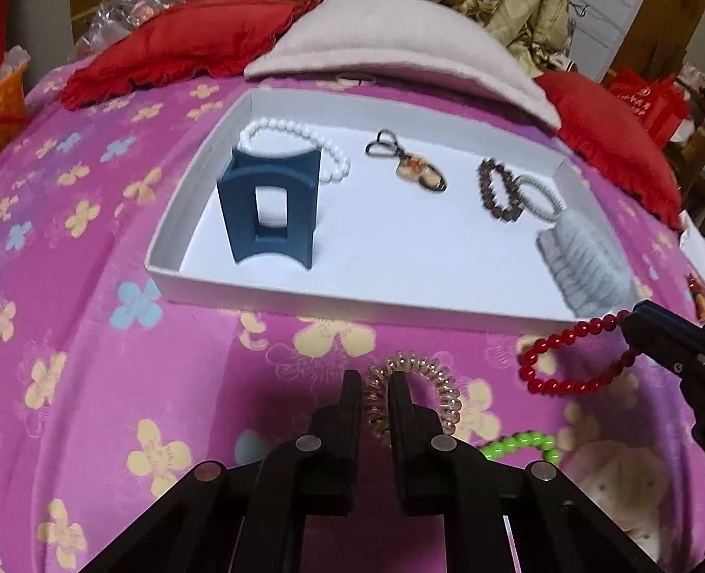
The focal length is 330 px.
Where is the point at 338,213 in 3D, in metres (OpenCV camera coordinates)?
(-0.010, -0.050, 0.221)

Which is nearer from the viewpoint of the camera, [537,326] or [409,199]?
[537,326]

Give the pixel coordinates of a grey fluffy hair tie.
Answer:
(582,260)

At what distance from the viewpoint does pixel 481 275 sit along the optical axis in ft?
0.69

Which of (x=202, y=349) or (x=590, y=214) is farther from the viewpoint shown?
(x=590, y=214)

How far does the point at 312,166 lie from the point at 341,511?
0.15 meters

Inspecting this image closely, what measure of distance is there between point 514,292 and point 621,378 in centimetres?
11.8

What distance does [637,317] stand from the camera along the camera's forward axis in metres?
0.11

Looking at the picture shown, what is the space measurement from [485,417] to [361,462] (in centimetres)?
7.2

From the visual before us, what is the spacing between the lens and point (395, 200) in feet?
0.78

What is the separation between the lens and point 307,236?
172 millimetres

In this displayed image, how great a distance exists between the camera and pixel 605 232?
0.23 meters

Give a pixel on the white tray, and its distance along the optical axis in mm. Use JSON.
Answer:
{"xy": [323, 303], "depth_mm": 159}

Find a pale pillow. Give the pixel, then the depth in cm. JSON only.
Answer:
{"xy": [403, 44], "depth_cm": 32.1}

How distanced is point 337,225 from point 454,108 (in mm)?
286

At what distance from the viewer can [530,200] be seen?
10.77 inches

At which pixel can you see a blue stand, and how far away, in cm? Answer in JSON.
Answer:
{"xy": [270, 206], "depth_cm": 21.6}

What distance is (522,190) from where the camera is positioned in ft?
0.93

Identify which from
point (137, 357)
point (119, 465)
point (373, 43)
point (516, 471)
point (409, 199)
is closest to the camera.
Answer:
point (516, 471)

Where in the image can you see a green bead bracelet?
(525, 444)

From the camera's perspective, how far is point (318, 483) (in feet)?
0.22

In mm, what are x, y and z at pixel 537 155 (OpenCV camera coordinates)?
(197, -146, 292)

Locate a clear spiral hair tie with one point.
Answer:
(429, 387)
